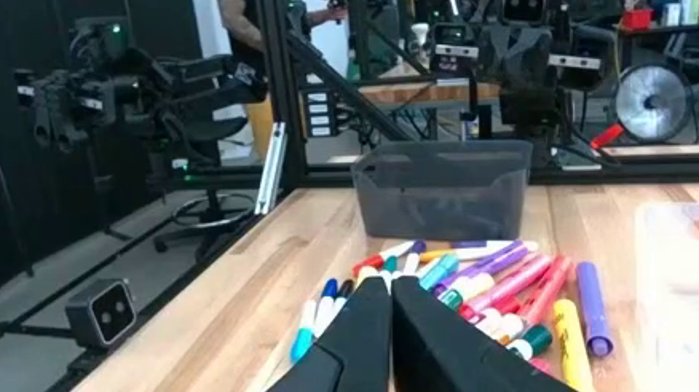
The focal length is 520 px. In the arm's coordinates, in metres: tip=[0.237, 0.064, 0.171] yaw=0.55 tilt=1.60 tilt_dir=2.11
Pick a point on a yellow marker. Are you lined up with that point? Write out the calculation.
Yellow marker: pixel (575, 352)
Where the gripper would land if it went straight down: below the image
Error right in the image: about 0.127 m
Error up in the image: about 0.214 m
Image right, in the arm's axes = (cos(yaw), sin(yaw)) = (cos(0.55), sin(0.55)) = (0.853, 0.523)
Image up, in the arm's axes = (-sin(yaw), cos(yaw)) = (-0.523, 0.853)
Move = error right * image right + error up * image up = 0.127 * (0.853, 0.523) + 0.214 * (-0.523, 0.853) = (-0.004, 0.249) m
New position = tip + move = (0.237, 0.064) + (-0.004, 0.249) = (0.233, 0.313) m
Distance to move = sqrt((-0.004)^2 + 0.249^2) = 0.249 m
Lined up (within 0.02 m)? 0.249 >= 0.02, so no
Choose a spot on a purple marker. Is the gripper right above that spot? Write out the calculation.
Purple marker: pixel (596, 322)
Where the gripper would land if it went straight down: below the image
Error right in the image: about 0.152 m
Error up in the image: about 0.236 m
Image right, in the arm's axes = (cos(yaw), sin(yaw)) = (cos(0.55), sin(0.55)) = (0.853, 0.523)
Image up, in the arm's axes = (-sin(yaw), cos(yaw)) = (-0.523, 0.853)
Move = error right * image right + error up * image up = 0.152 * (0.853, 0.523) + 0.236 * (-0.523, 0.853) = (0.006, 0.281) m
New position = tip + move = (0.237, 0.064) + (0.006, 0.281) = (0.243, 0.345) m
Distance to move = sqrt(0.006^2 + 0.281^2) = 0.281 m
Lined up (within 0.02 m)? 0.281 >= 0.02, so no
